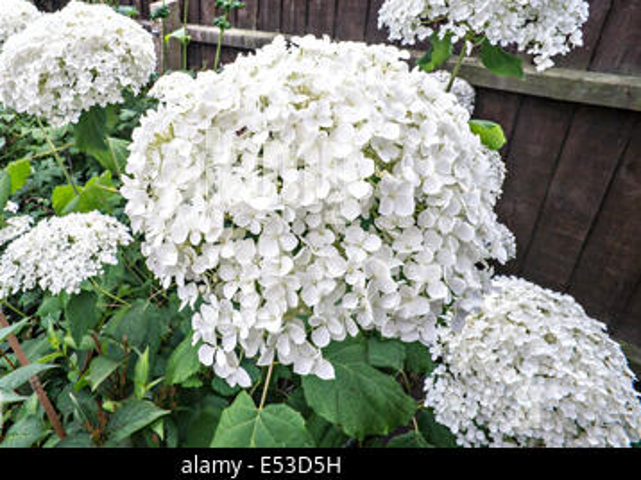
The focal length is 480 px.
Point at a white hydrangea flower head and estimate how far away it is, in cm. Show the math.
Pixel: (312, 201)
Edge pixels: (122, 194), (495, 201)
Span in the image = √((495 - 122)² + (201 - 194)²) = 373 px
True span ≈ 25.8 cm
Distance from the camera = focal length × true span / span in the image = 480 × 25.8 / 373 = 33.2 cm
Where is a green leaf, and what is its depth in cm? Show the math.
Pixel: (358, 393)
Edge pixels: (305, 377), (401, 425)
Span in the image = √((401 - 305)² + (425 - 377)²) = 107 px
True span ≈ 8.5 cm
Distance from the camera = focal length × true span / span in the image = 480 × 8.5 / 107 = 38.1 cm
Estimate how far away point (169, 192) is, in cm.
34.6
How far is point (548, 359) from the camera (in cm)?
41.6
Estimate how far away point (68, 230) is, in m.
0.45
